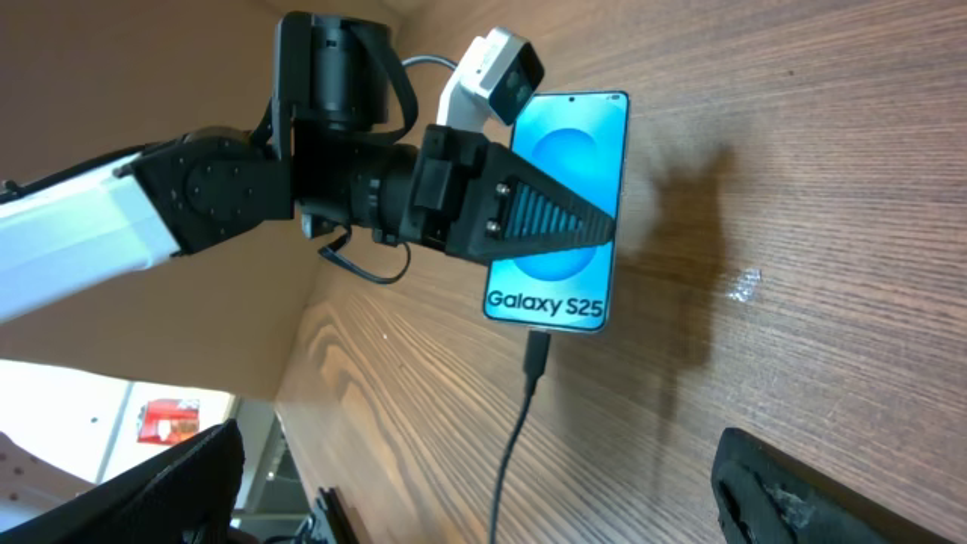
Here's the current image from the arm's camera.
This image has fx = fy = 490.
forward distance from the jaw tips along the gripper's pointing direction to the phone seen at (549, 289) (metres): 0.165
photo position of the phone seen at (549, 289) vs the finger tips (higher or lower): higher
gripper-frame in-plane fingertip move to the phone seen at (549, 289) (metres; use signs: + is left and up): [-0.037, -0.048]
